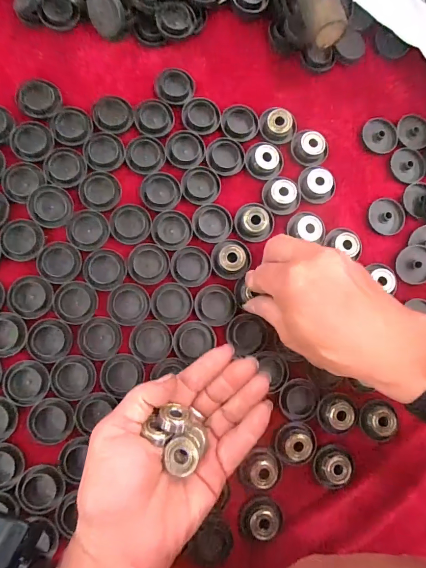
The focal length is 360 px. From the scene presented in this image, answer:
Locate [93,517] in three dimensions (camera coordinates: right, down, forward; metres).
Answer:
(-0.062, 0.121, 0.184)

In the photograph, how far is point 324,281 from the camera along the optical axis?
0.210 metres

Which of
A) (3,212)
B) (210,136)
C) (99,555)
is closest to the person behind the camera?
(99,555)

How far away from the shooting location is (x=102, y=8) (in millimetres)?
283

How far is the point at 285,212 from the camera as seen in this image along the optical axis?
1.006 feet

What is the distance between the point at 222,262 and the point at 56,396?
163mm

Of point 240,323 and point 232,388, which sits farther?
point 240,323

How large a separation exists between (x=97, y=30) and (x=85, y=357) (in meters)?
0.265

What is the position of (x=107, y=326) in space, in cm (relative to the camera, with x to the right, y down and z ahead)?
(-8.3, 3.3, 27.9)

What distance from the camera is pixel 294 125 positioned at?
31.5cm

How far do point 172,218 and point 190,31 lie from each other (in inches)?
6.63

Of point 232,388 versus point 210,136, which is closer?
point 232,388

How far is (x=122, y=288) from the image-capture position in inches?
11.14

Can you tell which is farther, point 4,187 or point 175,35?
point 175,35

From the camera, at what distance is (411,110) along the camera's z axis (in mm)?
325

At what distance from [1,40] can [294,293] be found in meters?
0.314

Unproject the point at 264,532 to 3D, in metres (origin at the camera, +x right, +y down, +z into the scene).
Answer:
(0.038, 0.185, 0.265)

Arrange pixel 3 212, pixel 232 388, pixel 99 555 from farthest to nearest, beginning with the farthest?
1. pixel 3 212
2. pixel 232 388
3. pixel 99 555

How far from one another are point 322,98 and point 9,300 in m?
0.318

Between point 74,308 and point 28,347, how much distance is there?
0.144 ft

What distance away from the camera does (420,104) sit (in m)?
0.324

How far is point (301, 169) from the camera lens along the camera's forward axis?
312mm

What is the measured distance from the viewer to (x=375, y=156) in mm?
323
